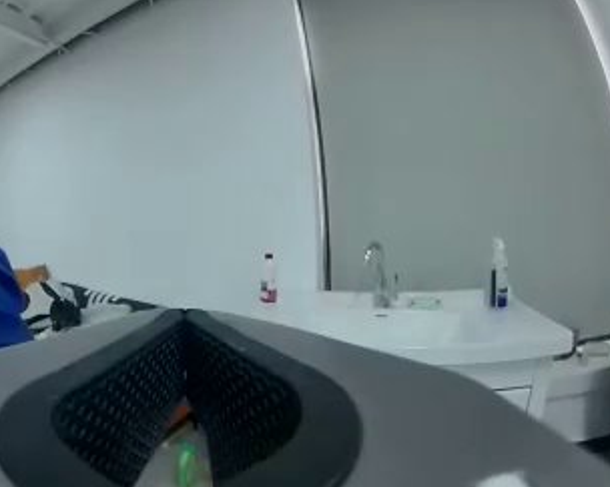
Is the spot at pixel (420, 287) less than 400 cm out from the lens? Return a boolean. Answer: true
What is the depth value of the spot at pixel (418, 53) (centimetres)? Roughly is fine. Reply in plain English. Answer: The estimated depth of the spot at pixel (418, 53) from the camera is 138 cm.
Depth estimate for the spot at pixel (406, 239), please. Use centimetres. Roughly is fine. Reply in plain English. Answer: In camera coordinates, the spot at pixel (406, 239) has a depth of 149 cm.
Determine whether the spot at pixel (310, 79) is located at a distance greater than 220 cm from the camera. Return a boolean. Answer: false
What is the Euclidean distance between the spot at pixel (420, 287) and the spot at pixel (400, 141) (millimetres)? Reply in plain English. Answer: The direct distance between the spot at pixel (420, 287) and the spot at pixel (400, 141) works out to 672 mm.
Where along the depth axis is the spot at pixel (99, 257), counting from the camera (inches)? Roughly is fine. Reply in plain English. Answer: From the lens, the spot at pixel (99, 257) is about 67 in away.
